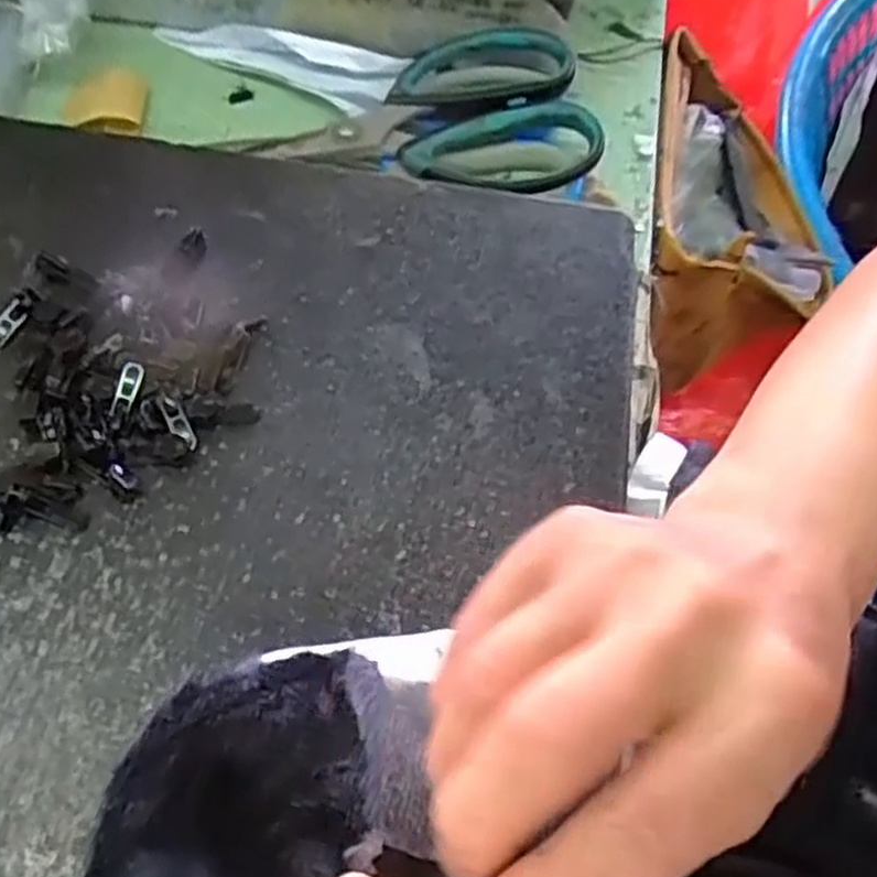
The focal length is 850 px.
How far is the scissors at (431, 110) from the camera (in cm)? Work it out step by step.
Opposite edges: (247, 149), (605, 149)
True span across the line of sight ≈ 17.1 cm
Apparent span = 605 - 247 = 358 px
Distance from the camera = focal length * true span / apparent span = 850 * 17.1 / 358 = 40.6 cm
